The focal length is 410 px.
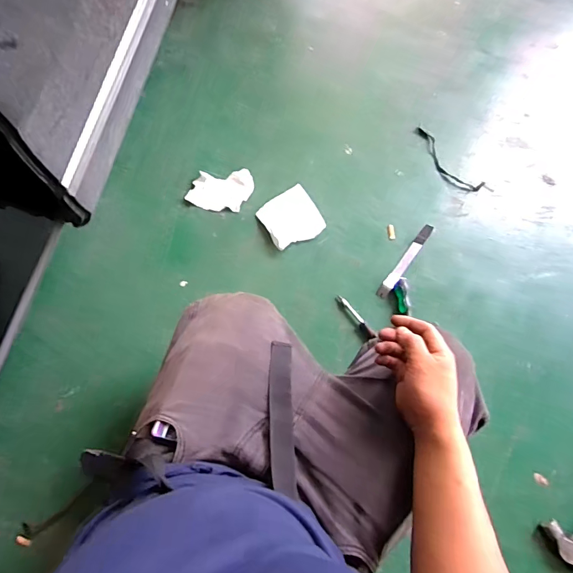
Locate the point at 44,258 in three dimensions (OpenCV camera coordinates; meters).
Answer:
(-0.391, -0.045, 0.667)

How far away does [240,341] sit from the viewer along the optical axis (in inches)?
25.65

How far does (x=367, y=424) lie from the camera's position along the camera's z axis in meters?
0.534

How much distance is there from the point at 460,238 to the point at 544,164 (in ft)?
1.072

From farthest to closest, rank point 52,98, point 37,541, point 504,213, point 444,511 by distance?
point 504,213
point 37,541
point 52,98
point 444,511

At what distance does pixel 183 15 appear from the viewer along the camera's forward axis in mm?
1284

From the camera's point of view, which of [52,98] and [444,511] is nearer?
[444,511]

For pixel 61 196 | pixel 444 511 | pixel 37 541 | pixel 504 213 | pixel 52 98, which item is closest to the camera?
pixel 444 511

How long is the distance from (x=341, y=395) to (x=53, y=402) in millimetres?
670

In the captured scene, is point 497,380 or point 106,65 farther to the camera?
point 497,380

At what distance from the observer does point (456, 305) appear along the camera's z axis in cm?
97.5

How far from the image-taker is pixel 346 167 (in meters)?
1.081

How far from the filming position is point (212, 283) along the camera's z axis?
3.263 ft

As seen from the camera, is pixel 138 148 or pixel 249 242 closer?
pixel 249 242

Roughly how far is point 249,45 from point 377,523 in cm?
125.7

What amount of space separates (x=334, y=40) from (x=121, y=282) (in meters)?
0.940

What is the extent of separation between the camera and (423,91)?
1165mm

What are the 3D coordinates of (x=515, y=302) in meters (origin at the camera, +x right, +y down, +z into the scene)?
(0.533, 0.038, 0.945)

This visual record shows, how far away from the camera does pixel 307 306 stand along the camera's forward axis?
989 millimetres

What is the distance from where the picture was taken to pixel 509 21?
4.167 feet

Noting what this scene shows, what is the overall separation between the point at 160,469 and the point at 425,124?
1064 millimetres

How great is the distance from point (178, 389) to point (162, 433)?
6.5 cm

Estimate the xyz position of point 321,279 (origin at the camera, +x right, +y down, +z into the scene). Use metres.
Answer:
(0.084, -0.017, 0.990)
